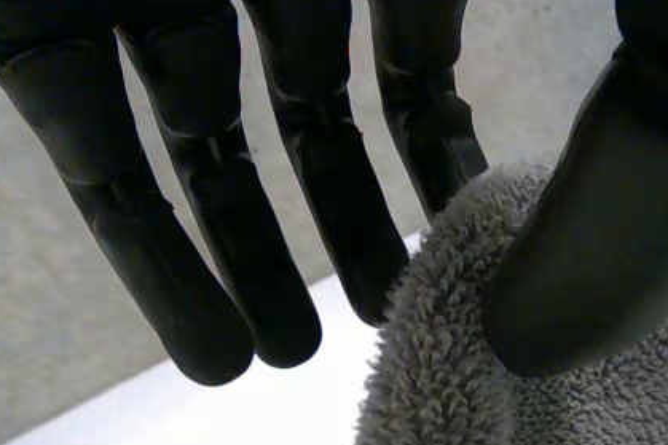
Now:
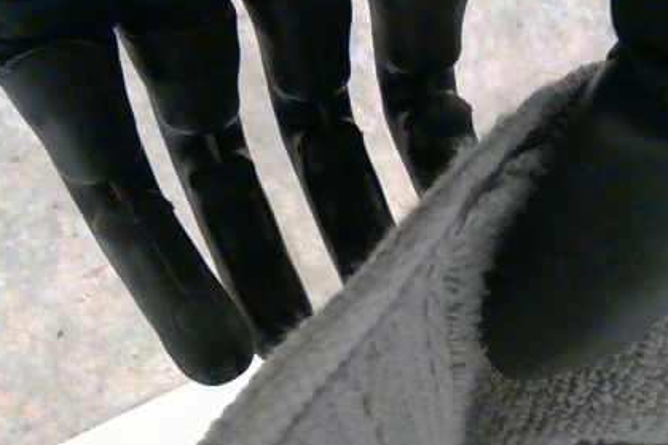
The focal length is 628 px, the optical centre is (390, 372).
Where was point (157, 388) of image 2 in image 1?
[73, 396]
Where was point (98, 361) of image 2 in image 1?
[7, 372]
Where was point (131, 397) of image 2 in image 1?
[46, 408]
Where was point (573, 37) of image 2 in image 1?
[497, 20]
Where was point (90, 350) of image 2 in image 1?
out of view
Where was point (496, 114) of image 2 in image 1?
hidden
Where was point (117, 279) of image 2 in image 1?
[23, 287]
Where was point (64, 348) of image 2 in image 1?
out of view
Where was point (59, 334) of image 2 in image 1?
out of view
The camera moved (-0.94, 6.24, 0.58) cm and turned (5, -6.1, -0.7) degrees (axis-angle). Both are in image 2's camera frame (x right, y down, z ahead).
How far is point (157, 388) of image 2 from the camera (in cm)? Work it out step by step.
Same point in image 1: (73, 396)
Lens distortion: small
With the camera's turn undone = (73, 396) rotated by (-5, 6.1, 0.7) degrees = (151, 446)
Disparity in y = 446 − 388 = 58 px
Pixels from centre = 446 − 372 = 74 px
Depth = (focal length × move down − pixels from centre × move ahead) / disparity = (628 × 6.24 − 74 × 0.58) / 58 = (3918.72 − 42.92) / 58 = 3875.8 / 58 = 66.8 cm
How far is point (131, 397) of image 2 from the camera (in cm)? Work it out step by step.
Same point in image 1: (46, 408)
Lens distortion: small
With the camera's turn undone = (46, 408) rotated by (-5, 6.1, 0.7) degrees = (125, 457)
Disparity in y = 457 − 397 = 60 px
Pixels from centre = 457 − 372 = 85 px
Depth = (focal length × move down − pixels from centre × move ahead) / disparity = (628 × 6.24 − 85 × 0.58) / 60 = (3918.72 − 49.3) / 60 = 3869.42 / 60 = 64.5 cm
